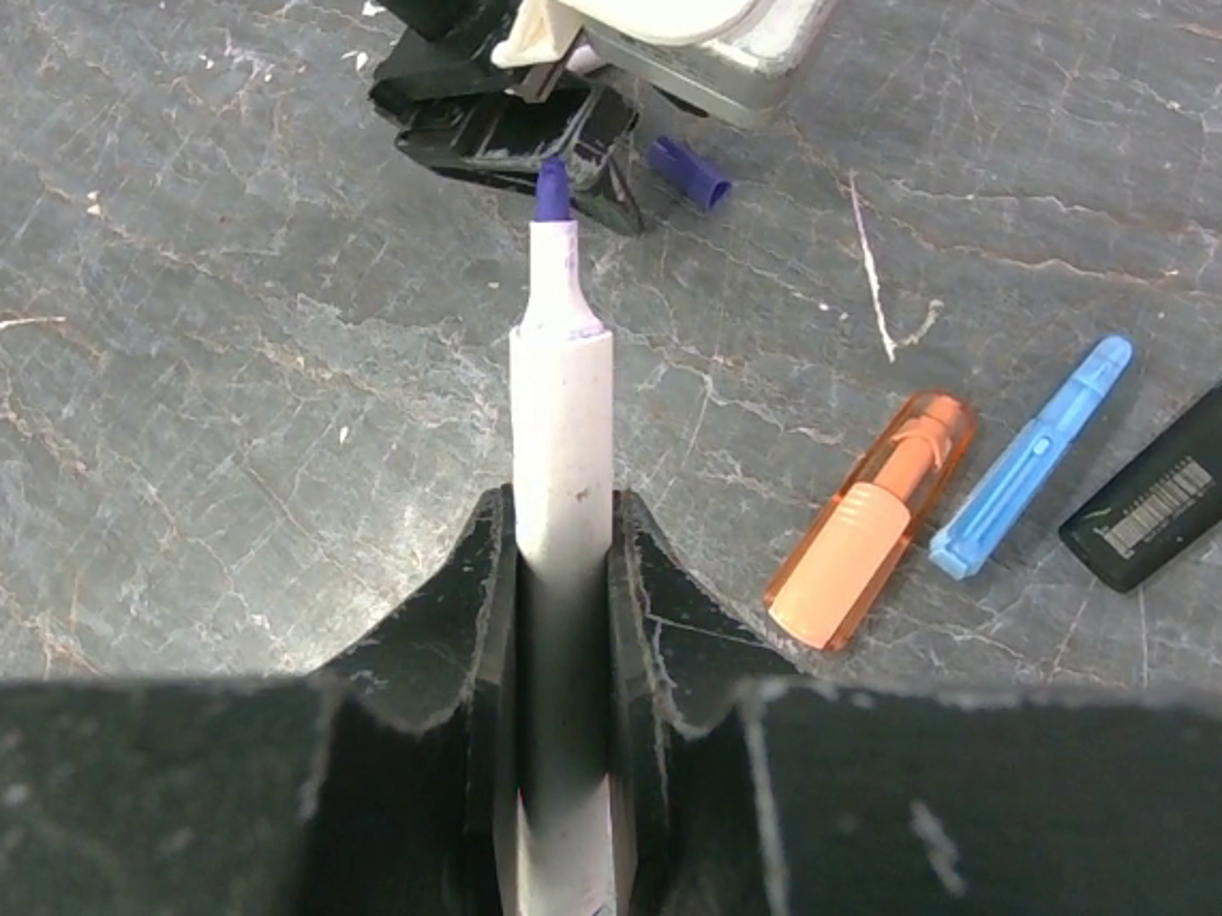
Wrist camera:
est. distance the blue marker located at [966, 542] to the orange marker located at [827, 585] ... 0.04 m
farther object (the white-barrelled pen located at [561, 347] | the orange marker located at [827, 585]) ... the orange marker
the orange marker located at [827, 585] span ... 0.08 m
